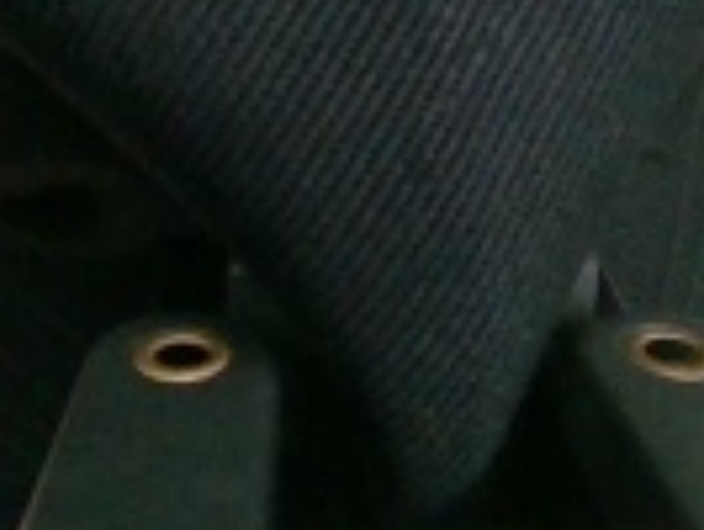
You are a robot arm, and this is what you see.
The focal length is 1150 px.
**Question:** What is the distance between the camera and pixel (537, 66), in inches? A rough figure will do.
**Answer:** About 3 inches.

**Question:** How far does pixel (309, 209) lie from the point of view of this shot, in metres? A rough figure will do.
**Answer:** About 0.07 metres.

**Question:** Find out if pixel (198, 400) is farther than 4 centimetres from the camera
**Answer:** Yes.

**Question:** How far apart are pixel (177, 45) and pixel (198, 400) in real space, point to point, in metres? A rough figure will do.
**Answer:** About 0.02 metres.

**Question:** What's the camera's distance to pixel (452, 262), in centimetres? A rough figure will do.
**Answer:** About 8 centimetres.

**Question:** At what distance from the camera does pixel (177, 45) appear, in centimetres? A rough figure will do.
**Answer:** About 7 centimetres.

